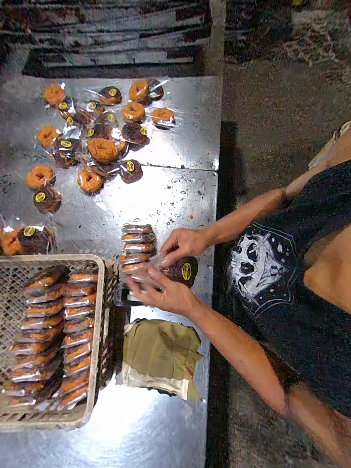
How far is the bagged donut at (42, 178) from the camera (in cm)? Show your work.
Edges: (26, 177), (55, 177)
Real size ≈ 12.1 cm
Size in the image = 55 - 26 = 29 px
Focal length ≈ 170 px
Depth = focal length · real size / size in the image = 170 · 12.1 / 29 = 70.9 cm
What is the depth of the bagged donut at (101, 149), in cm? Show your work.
Edges: (87, 149), (118, 149)
Real size ≈ 12.5 cm
Size in the image = 118 - 87 = 31 px
Depth = focal length · real size / size in the image = 170 · 12.5 / 31 = 68.5 cm
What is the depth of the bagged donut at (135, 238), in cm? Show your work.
Edges: (121, 238), (154, 238)
Real size ≈ 11.9 cm
Size in the image = 154 - 121 = 33 px
Depth = focal length · real size / size in the image = 170 · 11.9 / 33 = 61.3 cm
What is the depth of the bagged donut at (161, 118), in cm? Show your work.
Edges: (151, 118), (175, 118)
Real size ≈ 10.9 cm
Size in the image = 175 - 151 = 24 px
Depth = focal length · real size / size in the image = 170 · 10.9 / 24 = 77.2 cm
